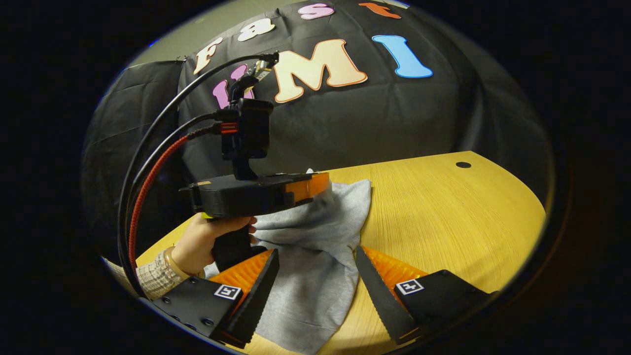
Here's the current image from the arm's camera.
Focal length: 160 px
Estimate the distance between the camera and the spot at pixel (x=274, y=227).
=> 30.5 cm.
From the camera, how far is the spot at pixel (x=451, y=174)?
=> 30.6 cm.
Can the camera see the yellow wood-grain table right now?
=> Yes.
